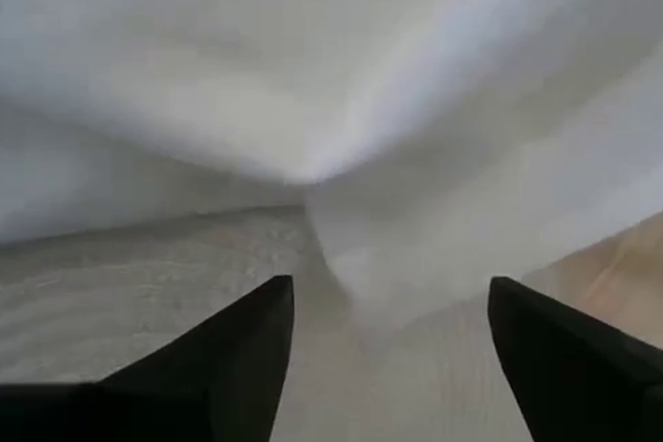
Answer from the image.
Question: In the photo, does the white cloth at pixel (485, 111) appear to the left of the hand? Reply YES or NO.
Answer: NO

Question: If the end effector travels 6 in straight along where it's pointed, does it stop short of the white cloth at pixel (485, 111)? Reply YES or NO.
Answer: NO

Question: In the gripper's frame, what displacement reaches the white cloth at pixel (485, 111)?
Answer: right: 1.5 in, up: 1.5 in, forward: 2.6 in

